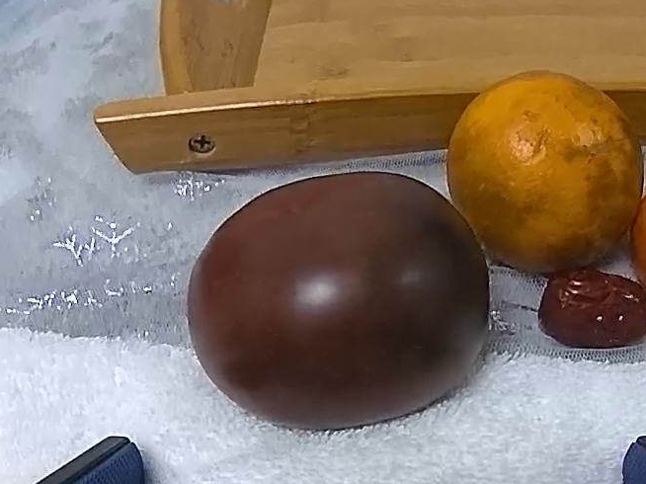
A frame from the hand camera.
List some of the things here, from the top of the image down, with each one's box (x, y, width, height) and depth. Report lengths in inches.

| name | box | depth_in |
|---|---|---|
| large orange | [446, 72, 197, 202] | 6.9 |
| dark brown round fruit | [188, 172, 302, 258] | 5.5 |

